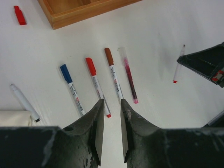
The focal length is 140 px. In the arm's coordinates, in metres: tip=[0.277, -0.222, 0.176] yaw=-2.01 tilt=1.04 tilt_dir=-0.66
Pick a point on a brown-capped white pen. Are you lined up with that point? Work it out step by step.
Brown-capped white pen: at (114, 75)
Going straight down, the gripper lands at: (87, 101)
Error right in the image ≈ 0.060 m
Error up in the image ≈ 0.061 m
Image right, in the arm's axes = (cos(yaw), sin(yaw)) = (cos(-2.01), sin(-2.01)) = (-0.425, -0.905)
Image up, in the arm's axes = (-sin(yaw), cos(yaw)) = (0.905, -0.425)
Move = error right × image right + error up × image up = 0.060 × (-0.425, -0.905) + 0.061 × (0.905, -0.425) = (0.030, -0.080) m
Target = tip + move = (0.277, -0.222) + (0.030, -0.080) = (0.307, -0.302) m
Distance to move = √(0.030² + (-0.080)²) = 0.085 m
Lined up (within 0.02 m)? 0.085 ≥ 0.02, so no
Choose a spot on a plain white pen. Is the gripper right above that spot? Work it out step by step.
Plain white pen: at (24, 101)
Going straight down, the gripper lands at: (87, 101)
Error right in the image ≈ -0.119 m
Error up in the image ≈ 0.000 m
Image right, in the arm's axes = (cos(yaw), sin(yaw)) = (cos(-2.01), sin(-2.01)) = (-0.425, -0.905)
Image up, in the arm's axes = (-sin(yaw), cos(yaw)) = (0.905, -0.425)
Move = error right × image right + error up × image up = -0.119 × (-0.425, -0.905) + 0.000 × (0.905, -0.425) = (0.051, 0.108) m
Target = tip + move = (0.277, -0.222) + (0.051, 0.108) = (0.328, -0.114) m
Distance to move = √(0.051² + 0.108²) = 0.119 m
Lined up (within 0.02 m)? 0.119 ≥ 0.02, so no
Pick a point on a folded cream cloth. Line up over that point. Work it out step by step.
Folded cream cloth: at (14, 117)
Going straight down, the gripper lands at: (87, 101)
Error right in the image ≈ -0.131 m
Error up in the image ≈ -0.026 m
Image right, in the arm's axes = (cos(yaw), sin(yaw)) = (cos(-2.01), sin(-2.01)) = (-0.425, -0.905)
Image up, in the arm's axes = (-sin(yaw), cos(yaw)) = (0.905, -0.425)
Move = error right × image right + error up × image up = -0.131 × (-0.425, -0.905) + (-0.026) × (0.905, -0.425) = (0.032, 0.130) m
Target = tip + move = (0.277, -0.222) + (0.032, 0.130) = (0.309, -0.092) m
Distance to move = √(0.032² + 0.130²) = 0.134 m
Lined up before the move (within 0.02 m)? 0.134 ≥ 0.02, so no
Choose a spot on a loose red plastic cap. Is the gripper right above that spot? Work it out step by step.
Loose red plastic cap: at (19, 15)
Going straight down, the gripper lands at: (87, 101)
Error right in the image ≈ -0.135 m
Error up in the image ≈ 0.164 m
Image right, in the arm's axes = (cos(yaw), sin(yaw)) = (cos(-2.01), sin(-2.01)) = (-0.425, -0.905)
Image up, in the arm's axes = (-sin(yaw), cos(yaw)) = (0.905, -0.425)
Move = error right × image right + error up × image up = -0.135 × (-0.425, -0.905) + 0.164 × (0.905, -0.425) = (0.206, 0.052) m
Target = tip + move = (0.277, -0.222) + (0.206, 0.052) = (0.483, -0.170) m
Distance to move = √(0.206² + 0.052²) = 0.212 m
Lined up (within 0.02 m)? 0.212 ≥ 0.02, so no
